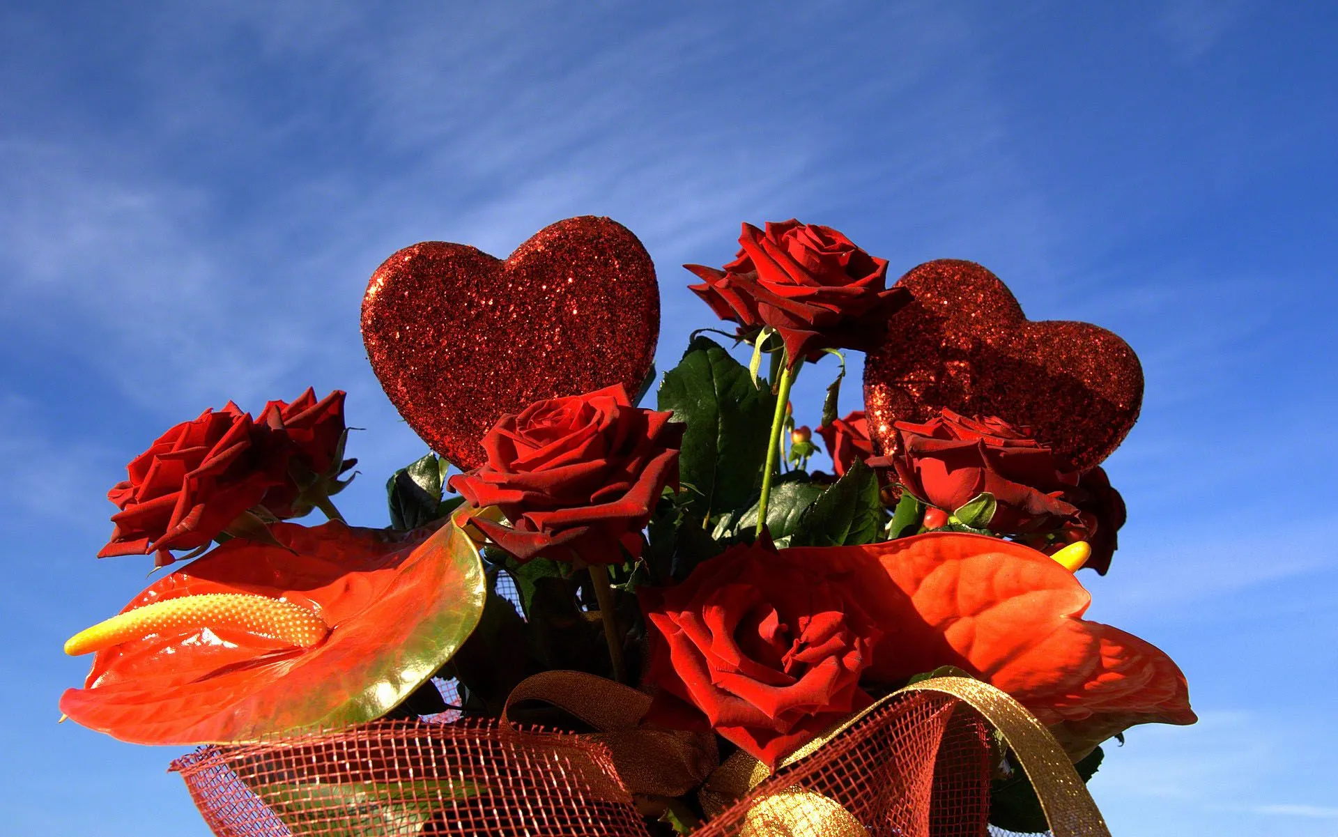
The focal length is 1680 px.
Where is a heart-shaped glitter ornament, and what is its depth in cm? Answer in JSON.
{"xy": [510, 327], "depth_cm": 62.2}
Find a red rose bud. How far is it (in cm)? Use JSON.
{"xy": [760, 647], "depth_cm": 51.2}
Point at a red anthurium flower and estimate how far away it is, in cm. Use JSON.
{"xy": [906, 640], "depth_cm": 54.1}
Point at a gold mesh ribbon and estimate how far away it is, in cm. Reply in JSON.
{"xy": [836, 821], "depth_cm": 49.5}
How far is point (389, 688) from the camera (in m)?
0.480
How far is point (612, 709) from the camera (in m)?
0.526
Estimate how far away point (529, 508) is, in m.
0.497
